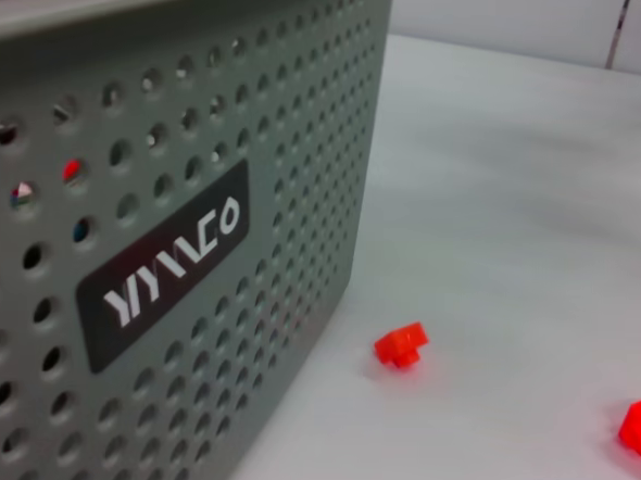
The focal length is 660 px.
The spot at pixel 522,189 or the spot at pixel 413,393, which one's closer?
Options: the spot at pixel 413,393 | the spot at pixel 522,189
the spot at pixel 413,393
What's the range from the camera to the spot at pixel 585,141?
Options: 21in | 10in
21in
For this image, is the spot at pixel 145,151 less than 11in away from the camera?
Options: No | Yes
Yes
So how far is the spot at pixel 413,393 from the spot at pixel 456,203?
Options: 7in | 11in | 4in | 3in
7in
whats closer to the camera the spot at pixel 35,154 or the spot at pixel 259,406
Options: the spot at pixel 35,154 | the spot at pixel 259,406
the spot at pixel 35,154
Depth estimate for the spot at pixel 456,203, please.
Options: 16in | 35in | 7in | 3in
16in
